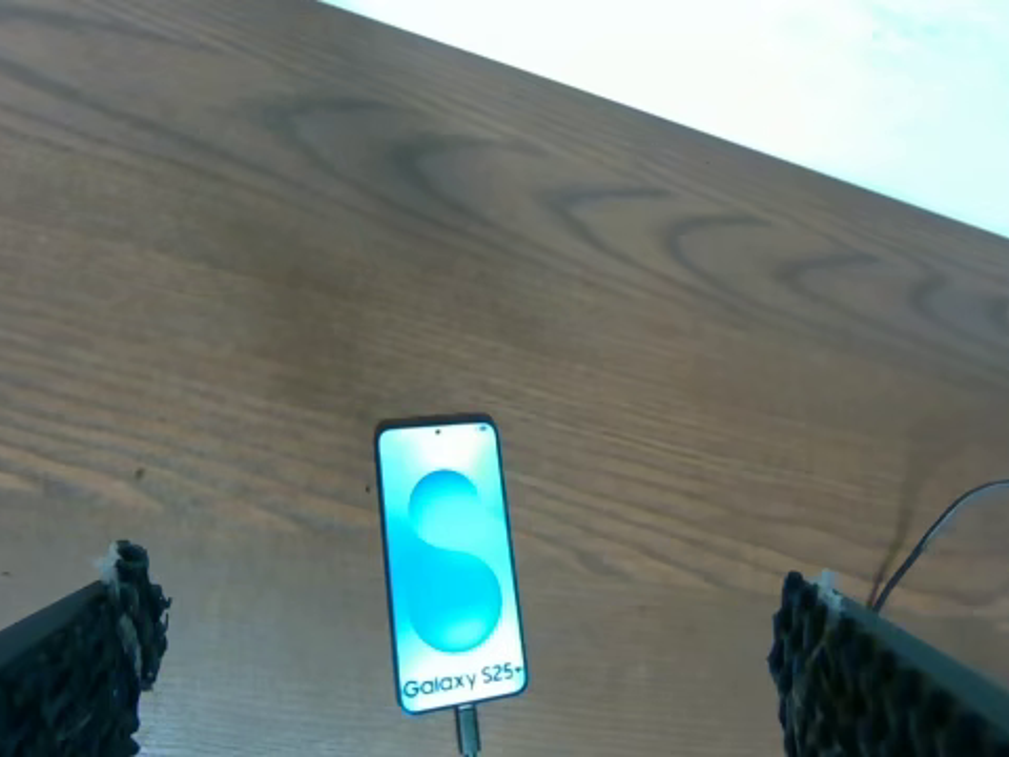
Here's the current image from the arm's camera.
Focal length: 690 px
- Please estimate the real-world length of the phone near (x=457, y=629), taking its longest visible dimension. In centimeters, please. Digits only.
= 16.2
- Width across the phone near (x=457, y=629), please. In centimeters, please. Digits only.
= 7.4
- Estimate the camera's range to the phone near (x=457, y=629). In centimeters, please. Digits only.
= 38.3
